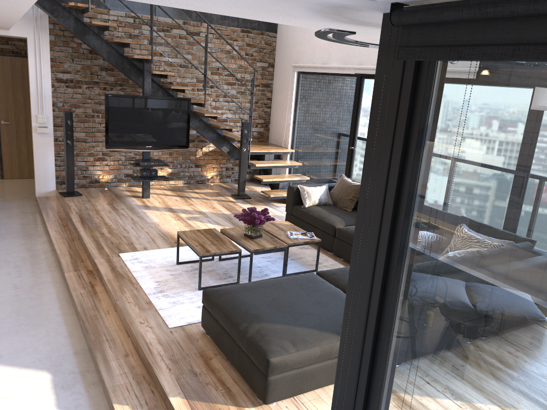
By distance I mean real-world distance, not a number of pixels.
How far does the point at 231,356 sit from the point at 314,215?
2.82m

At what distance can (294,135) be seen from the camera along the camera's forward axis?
8.21 metres

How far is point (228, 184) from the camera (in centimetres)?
851

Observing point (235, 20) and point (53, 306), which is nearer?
point (53, 306)

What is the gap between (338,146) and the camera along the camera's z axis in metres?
7.20

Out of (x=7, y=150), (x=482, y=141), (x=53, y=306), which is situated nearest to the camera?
(x=482, y=141)

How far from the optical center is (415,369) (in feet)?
4.15

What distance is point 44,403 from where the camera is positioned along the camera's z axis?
2974 millimetres

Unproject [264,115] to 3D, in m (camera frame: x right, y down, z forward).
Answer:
(-0.16, -1.78, 8.66)

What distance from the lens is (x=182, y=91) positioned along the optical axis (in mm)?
6992

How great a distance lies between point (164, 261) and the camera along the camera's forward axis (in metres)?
4.81

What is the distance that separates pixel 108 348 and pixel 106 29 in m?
4.58

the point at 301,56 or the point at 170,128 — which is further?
the point at 301,56

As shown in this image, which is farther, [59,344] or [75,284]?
[75,284]

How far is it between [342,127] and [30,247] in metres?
4.48

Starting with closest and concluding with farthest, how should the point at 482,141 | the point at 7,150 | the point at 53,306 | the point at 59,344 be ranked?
the point at 482,141 < the point at 59,344 < the point at 53,306 < the point at 7,150

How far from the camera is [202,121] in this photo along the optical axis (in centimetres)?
760

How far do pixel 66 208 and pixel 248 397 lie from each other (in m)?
4.48

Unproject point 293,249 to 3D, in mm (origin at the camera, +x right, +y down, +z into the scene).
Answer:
(231, 430, 5458)

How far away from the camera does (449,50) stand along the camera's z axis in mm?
982

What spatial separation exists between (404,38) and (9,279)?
466cm

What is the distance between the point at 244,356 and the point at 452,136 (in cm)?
220

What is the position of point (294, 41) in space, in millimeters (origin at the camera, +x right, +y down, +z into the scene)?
(352, -2849, 7892)
